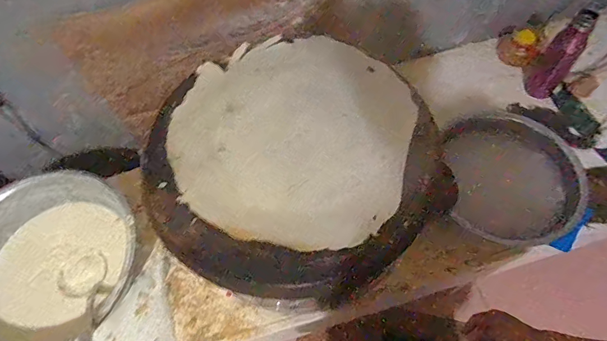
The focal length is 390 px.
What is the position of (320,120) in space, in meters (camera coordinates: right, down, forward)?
(0.033, -0.096, 0.754)

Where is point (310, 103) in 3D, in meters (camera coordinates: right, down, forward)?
(0.014, -0.132, 0.767)

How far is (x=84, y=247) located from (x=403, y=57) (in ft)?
3.248

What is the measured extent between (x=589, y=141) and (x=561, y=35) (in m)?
0.290

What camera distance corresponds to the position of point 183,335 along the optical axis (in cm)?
87.2

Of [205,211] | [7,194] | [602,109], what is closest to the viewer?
[205,211]

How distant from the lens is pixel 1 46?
819 mm

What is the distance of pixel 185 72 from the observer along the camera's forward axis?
1004 millimetres

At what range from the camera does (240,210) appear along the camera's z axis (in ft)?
2.139

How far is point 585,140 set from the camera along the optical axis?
1.024 metres

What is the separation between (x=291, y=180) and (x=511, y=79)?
2.733ft

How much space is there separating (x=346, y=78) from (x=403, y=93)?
119mm

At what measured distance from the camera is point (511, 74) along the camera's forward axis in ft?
3.787

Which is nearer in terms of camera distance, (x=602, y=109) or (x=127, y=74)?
(x=127, y=74)

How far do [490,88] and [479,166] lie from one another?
1.128 ft

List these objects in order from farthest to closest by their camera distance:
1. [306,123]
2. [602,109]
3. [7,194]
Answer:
1. [602,109]
2. [7,194]
3. [306,123]

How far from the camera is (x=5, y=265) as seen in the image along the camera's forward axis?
903 mm

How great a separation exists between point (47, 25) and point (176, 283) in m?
0.628

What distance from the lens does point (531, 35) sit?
1.062 m

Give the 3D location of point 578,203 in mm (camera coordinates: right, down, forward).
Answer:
(655, 79, 926)

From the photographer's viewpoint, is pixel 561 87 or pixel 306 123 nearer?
pixel 306 123

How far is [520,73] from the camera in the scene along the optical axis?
1134mm

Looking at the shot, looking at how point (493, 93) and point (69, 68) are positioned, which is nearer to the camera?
point (69, 68)
